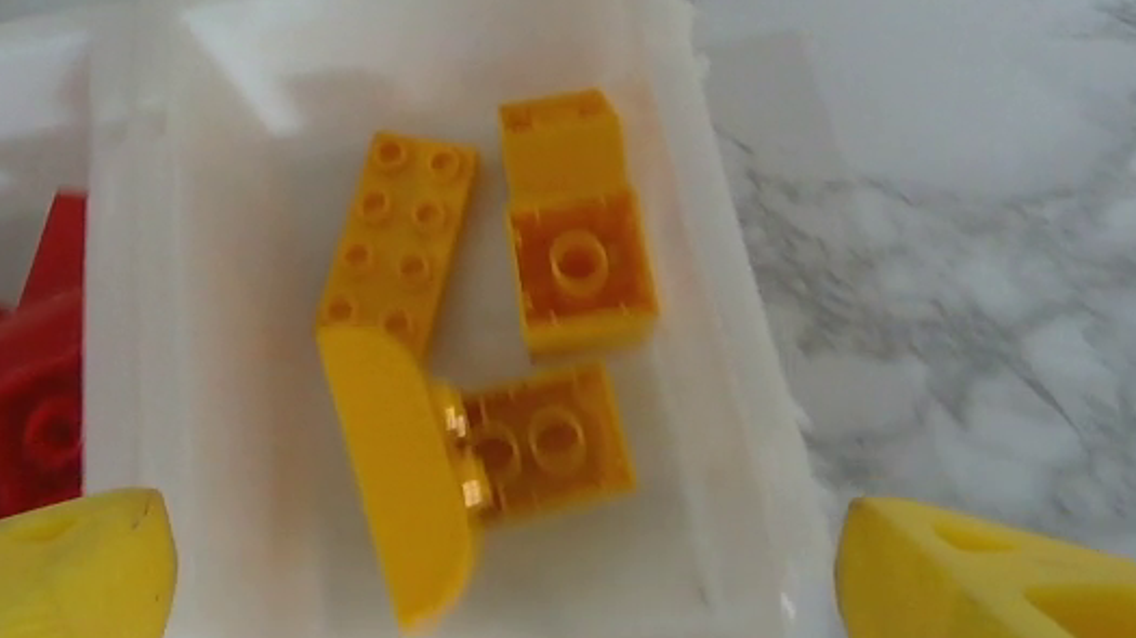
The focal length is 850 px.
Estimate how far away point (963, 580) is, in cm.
7.0
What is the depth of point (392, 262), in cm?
23.5
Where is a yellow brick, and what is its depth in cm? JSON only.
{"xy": [548, 442], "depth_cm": 20.6}
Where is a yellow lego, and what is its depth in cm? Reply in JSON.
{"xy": [412, 193], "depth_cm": 24.2}
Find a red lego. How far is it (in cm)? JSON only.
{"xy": [22, 364], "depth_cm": 19.4}
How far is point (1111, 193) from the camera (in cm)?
23.8
